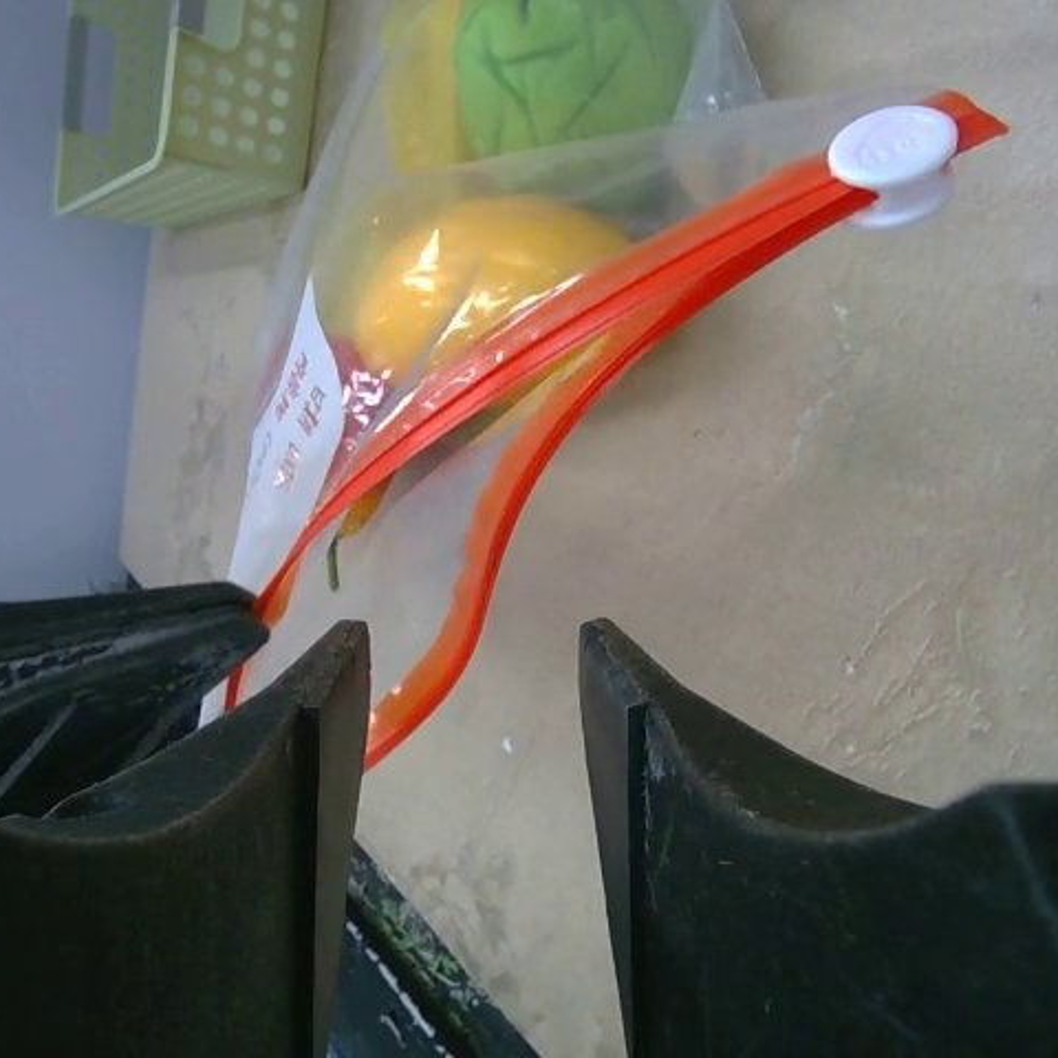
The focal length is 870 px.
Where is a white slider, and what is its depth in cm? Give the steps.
Pixel: (893, 153)
Edge pixels: (881, 111), (917, 218)
Apparent size = √((917 - 881)² + (218 - 111)²) = 113 px
Physical size ≈ 1.5 cm
Depth = focal length × physical size / apparent size = 870 × 1.5 / 113 = 11.5 cm
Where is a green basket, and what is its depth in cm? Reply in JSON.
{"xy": [208, 122], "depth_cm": 44.0}
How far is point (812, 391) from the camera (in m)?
0.226
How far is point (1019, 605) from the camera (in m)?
0.184
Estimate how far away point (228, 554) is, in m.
0.567
